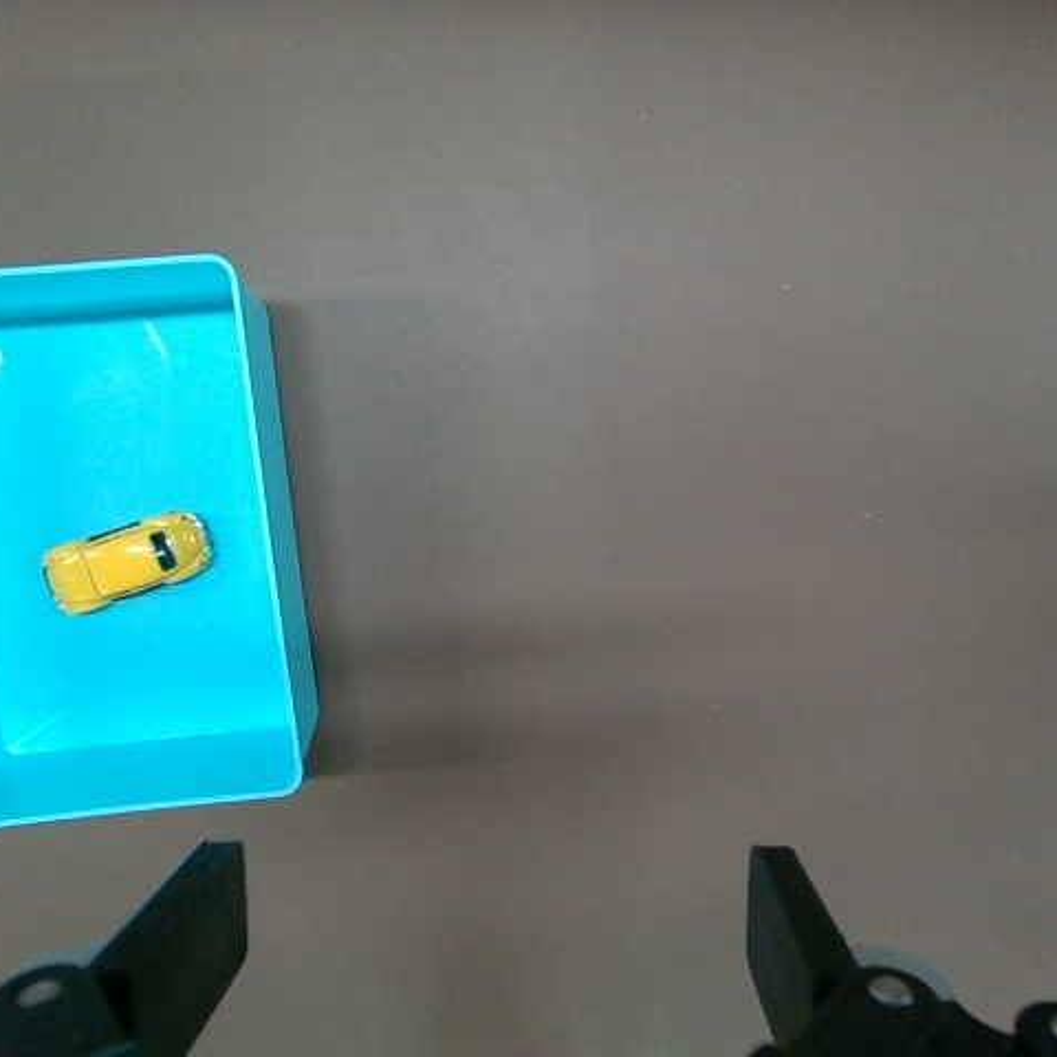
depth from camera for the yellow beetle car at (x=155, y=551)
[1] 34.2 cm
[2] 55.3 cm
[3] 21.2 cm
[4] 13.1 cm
[2] 55.3 cm
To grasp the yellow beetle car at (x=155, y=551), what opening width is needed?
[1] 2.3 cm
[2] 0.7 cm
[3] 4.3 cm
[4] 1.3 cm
[3] 4.3 cm
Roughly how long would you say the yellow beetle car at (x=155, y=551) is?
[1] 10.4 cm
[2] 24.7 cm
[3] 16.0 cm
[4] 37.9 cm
[1] 10.4 cm
